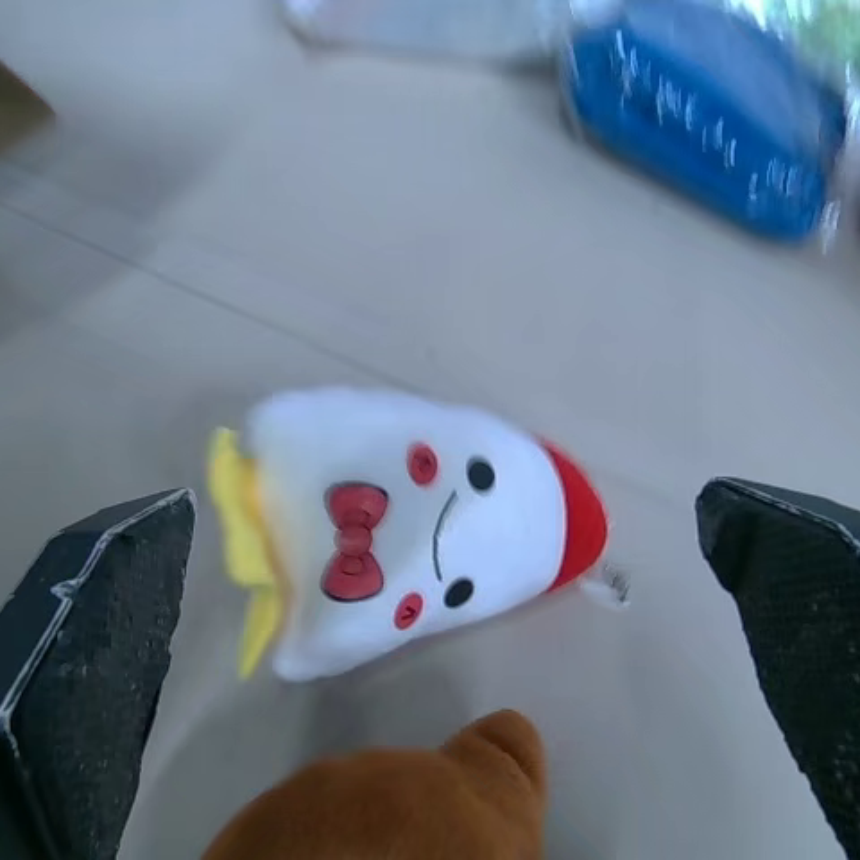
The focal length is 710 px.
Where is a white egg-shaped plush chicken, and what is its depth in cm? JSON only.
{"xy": [412, 527], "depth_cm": 16.0}
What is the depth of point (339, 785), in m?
0.122
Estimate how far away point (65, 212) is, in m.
0.250
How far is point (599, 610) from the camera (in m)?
0.195
